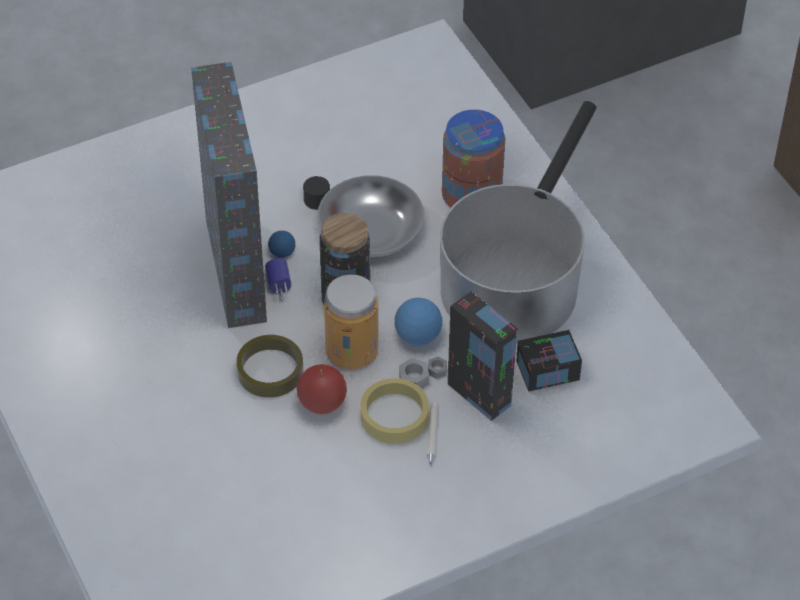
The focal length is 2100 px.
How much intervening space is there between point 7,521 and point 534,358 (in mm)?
1325

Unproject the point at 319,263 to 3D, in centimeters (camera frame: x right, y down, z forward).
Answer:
(-11.6, -5.2, 301.5)

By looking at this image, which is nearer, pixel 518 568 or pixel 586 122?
pixel 586 122

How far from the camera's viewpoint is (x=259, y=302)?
2.908 meters

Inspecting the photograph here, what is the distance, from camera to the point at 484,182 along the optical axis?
9.911ft

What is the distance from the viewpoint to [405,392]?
285.8 cm

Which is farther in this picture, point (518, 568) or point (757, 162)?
point (757, 162)

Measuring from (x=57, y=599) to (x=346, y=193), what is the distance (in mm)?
1044

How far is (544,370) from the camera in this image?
284.0 cm

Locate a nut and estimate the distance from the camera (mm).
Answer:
[415,368], 2882 mm

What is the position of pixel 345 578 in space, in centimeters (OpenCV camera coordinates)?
(-6.9, 35.5, 267.5)

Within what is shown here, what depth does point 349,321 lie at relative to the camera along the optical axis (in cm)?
280.7

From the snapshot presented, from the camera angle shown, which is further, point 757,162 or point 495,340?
point 757,162

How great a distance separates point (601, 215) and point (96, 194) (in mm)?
1444

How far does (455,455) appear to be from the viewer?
9.183 ft

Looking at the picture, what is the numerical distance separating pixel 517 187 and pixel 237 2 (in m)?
1.855

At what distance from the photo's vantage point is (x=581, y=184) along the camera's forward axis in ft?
14.160

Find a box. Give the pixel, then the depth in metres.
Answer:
(481, 355), 2.755 metres

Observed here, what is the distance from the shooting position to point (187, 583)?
105.06 inches
